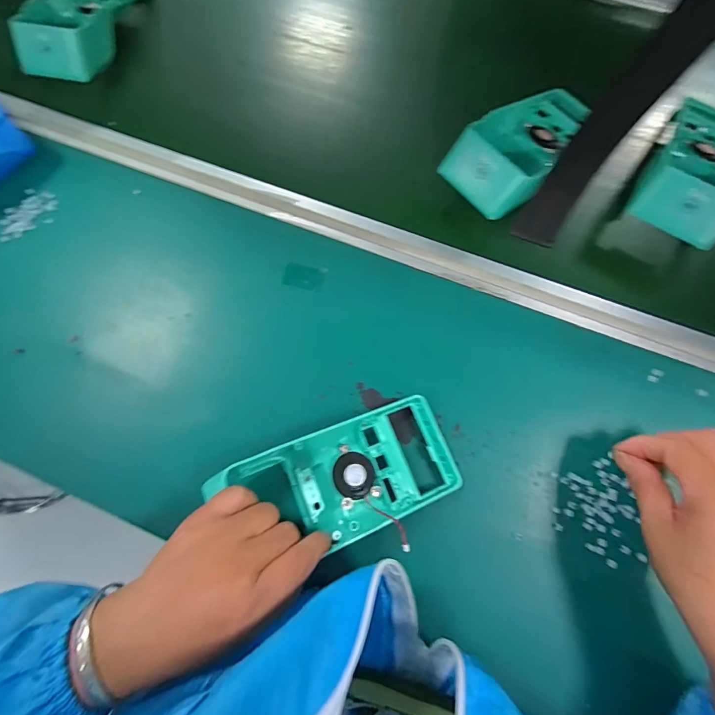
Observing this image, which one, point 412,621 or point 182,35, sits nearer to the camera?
point 412,621

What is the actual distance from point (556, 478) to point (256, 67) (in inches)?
43.03

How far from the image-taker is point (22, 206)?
382 millimetres

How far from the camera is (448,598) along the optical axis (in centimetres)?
31.5

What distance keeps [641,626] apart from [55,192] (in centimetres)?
64.6

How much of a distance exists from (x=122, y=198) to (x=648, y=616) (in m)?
0.582

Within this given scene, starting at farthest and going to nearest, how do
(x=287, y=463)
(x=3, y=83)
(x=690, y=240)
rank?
1. (x=3, y=83)
2. (x=690, y=240)
3. (x=287, y=463)

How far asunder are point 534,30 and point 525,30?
0.012 m

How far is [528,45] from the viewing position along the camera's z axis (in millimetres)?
563

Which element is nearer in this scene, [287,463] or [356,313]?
[287,463]

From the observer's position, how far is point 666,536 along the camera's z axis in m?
0.267

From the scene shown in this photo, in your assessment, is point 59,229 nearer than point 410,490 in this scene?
No

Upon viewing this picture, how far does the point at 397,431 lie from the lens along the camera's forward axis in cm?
33.9

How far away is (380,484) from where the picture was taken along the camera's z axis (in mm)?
310

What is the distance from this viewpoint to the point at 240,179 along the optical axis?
15.93 inches

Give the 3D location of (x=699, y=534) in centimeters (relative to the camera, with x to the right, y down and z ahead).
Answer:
(20.5, 10.6, 25.2)

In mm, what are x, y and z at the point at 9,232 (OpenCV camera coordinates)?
(-346, -123, 373)

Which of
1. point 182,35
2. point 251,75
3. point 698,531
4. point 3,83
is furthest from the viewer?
point 251,75

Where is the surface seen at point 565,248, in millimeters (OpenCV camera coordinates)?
(211, -112, 411)

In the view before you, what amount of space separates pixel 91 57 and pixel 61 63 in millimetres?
34

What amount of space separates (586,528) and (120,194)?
52.0cm

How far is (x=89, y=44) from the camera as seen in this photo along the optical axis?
1.342 ft

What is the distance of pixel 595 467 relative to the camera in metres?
0.335
